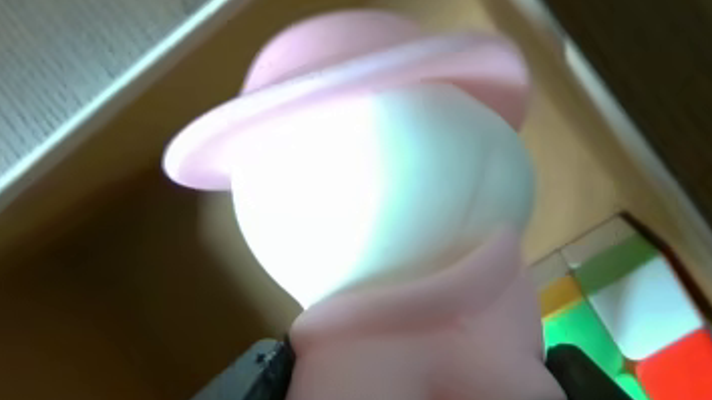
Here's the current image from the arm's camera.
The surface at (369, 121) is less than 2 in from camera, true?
nope
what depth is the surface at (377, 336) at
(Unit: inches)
approx. 3.7 in
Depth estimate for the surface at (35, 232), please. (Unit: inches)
approx. 8.2 in
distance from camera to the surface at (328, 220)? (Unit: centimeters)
approx. 10.3 cm
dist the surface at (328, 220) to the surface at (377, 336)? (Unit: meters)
approx. 0.020 m
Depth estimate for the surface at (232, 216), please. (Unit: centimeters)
approx. 25.1 cm
